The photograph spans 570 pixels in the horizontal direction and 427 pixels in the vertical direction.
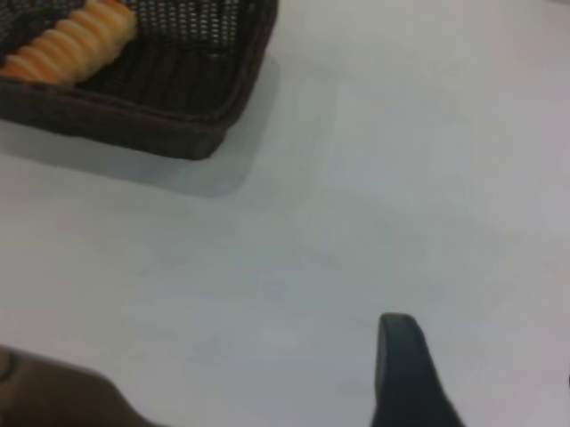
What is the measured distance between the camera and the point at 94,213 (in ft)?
1.62

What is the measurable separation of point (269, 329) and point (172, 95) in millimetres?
269

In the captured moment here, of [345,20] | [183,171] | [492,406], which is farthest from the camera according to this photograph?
[345,20]

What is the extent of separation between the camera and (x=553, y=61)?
2.069ft

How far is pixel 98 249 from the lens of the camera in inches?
18.71

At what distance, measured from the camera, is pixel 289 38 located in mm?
627

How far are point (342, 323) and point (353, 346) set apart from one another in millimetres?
21

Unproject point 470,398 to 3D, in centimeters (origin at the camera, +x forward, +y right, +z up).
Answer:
(42.6, 14.8, -14.0)

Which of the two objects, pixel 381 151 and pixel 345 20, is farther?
pixel 345 20

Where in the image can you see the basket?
(177,121)

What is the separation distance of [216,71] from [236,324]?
0.28 meters

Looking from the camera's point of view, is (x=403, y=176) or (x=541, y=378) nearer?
(x=541, y=378)

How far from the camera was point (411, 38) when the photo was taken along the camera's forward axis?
25.13 inches

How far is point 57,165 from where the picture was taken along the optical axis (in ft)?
1.70

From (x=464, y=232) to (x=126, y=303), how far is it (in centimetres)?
30.8

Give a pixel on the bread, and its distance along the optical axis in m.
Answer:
(72, 39), 0.527 m

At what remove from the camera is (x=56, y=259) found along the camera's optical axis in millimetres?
468

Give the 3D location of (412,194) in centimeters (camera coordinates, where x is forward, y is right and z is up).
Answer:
(52.4, 12.8, 2.3)

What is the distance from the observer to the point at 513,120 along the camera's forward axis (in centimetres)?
57.9
